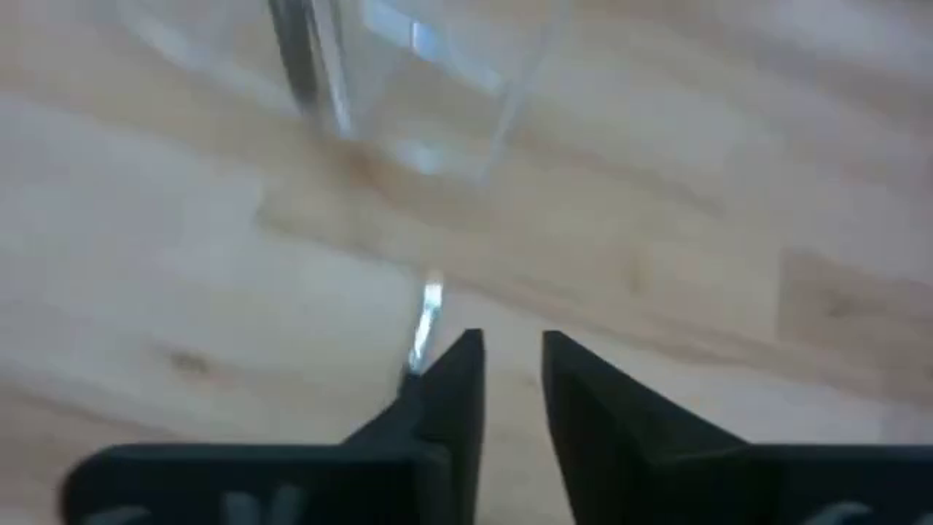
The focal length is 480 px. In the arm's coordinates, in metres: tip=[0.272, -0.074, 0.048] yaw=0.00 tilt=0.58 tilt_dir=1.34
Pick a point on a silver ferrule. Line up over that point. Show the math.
Silver ferrule: at (424, 324)
Going straight down, the gripper lands at: (467, 350)
Offset right in the image ~ -0.016 m
Offset up in the image ~ 0.010 m
Image right, in the arm's axes = (cos(yaw), sin(yaw)) = (cos(0.00), sin(0.00)) = (1.000, 0.000)
Image up, in the arm's axes = (-sin(yaw), cos(yaw)) = (0.000, 1.000)
Move = offset right * image right + offset up * image up = -0.016 * (1.000, 0.000) + 0.010 * (0.000, 1.000) = (-0.016, 0.010) m
New position = tip + move = (0.272, -0.074) + (-0.016, 0.010) = (0.256, -0.064) m
Distance to move = sqrt((-0.016)**2 + 0.010**2) = 0.019 m
Lined up before moving (within 0.02 m)? 0.019 < 0.02, so yes
